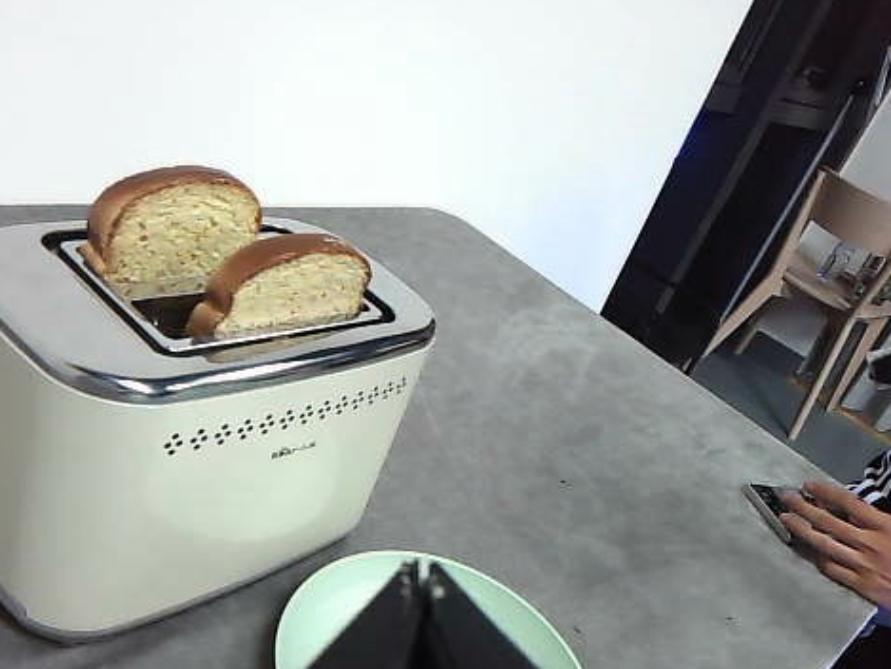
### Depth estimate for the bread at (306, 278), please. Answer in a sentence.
The estimated depth of the bread at (306, 278) from the camera is 43.9 cm.

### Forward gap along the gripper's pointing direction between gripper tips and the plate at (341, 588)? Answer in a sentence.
The approach depth from the fingertips to the plate is about 36.0 cm.

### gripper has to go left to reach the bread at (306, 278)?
yes

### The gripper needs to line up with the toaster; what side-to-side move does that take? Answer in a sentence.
The side-to-side move that centers the gripper on the toaster is 12.9 cm to the left.

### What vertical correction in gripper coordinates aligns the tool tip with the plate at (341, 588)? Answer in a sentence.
In gripper coordinates, the vertical correction needed to align with the plate at (341, 588) is 22.1 cm down.

